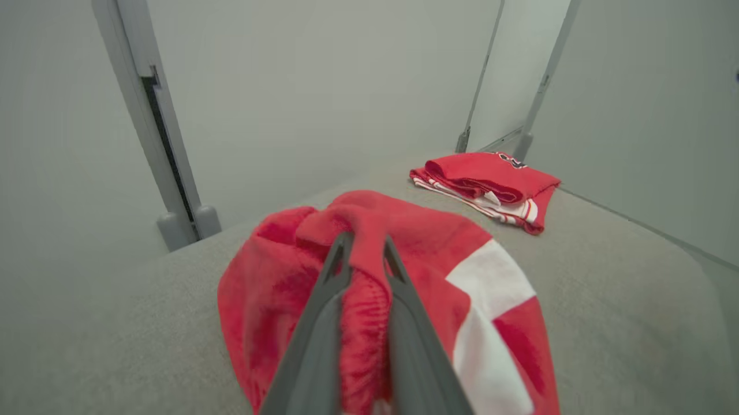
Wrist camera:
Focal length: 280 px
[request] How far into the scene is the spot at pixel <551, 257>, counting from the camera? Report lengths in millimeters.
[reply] 330 millimeters
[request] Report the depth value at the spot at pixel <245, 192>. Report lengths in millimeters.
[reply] 643 millimeters
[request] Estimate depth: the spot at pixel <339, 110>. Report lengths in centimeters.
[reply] 70.6 centimeters
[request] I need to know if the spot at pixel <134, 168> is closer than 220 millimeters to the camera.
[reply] no
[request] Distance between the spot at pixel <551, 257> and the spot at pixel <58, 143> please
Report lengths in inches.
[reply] 27.4 inches
